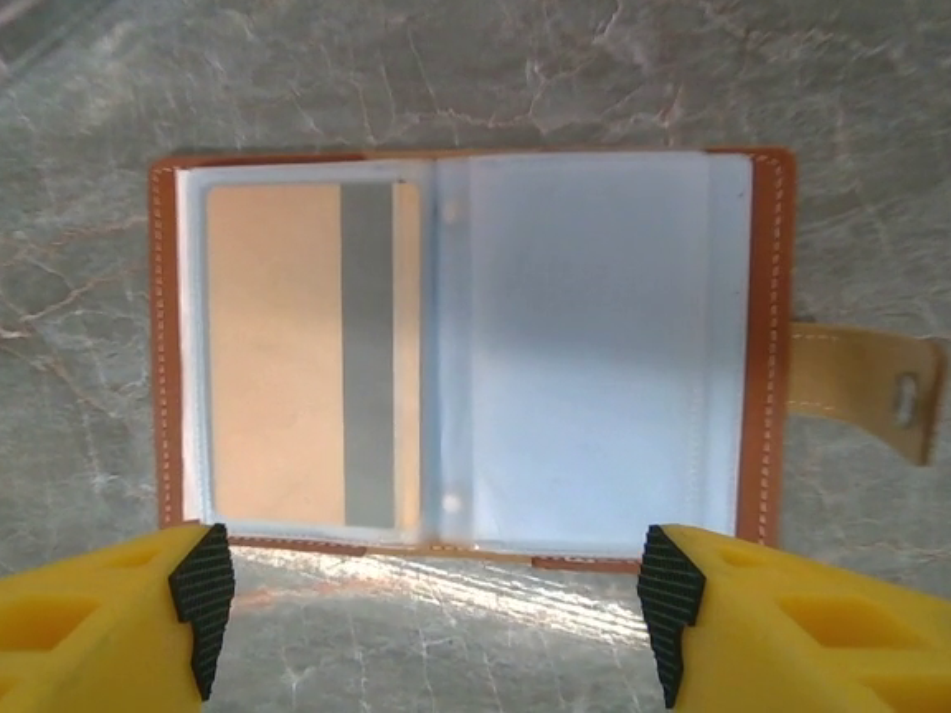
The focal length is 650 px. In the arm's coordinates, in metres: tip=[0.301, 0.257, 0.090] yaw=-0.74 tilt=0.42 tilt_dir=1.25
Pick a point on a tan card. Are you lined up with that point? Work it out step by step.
Tan card: pixel (302, 355)
Where the gripper would land: (481, 437)
Error right in the image: about -0.044 m
Error up in the image: about 0.019 m
Image right, in the arm's axes = (cos(yaw), sin(yaw)) = (cos(-0.74), sin(-0.74)) = (0.738, -0.674)
Image up, in the arm's axes = (-sin(yaw), cos(yaw)) = (0.674, 0.738)
Move = error right * image right + error up * image up = -0.044 * (0.738, -0.674) + 0.019 * (0.674, 0.738) = (-0.020, 0.044) m
New position = tip + move = (0.301, 0.257) + (-0.020, 0.044) = (0.281, 0.301) m
Length of the move = sqrt((-0.020)^2 + 0.044^2) = 0.048 m
Lined up (within 0.02 m)? 0.048 >= 0.02, so no
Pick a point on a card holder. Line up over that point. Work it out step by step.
Card holder: pixel (591, 358)
Where the gripper would land: (481, 437)
Error right in the image: about 0.026 m
Error up in the image: about 0.019 m
Image right, in the arm's axes = (cos(yaw), sin(yaw)) = (cos(-0.74), sin(-0.74)) = (0.738, -0.674)
Image up, in the arm's axes = (-sin(yaw), cos(yaw)) = (0.674, 0.738)
Move = error right * image right + error up * image up = 0.026 * (0.738, -0.674) + 0.019 * (0.674, 0.738) = (0.032, -0.004) m
New position = tip + move = (0.301, 0.257) + (0.032, -0.004) = (0.333, 0.253) m
Length of the move = sqrt(0.032^2 + (-0.004)^2) = 0.032 m
Lined up already (within 0.02 m)? 0.032 >= 0.02, so no
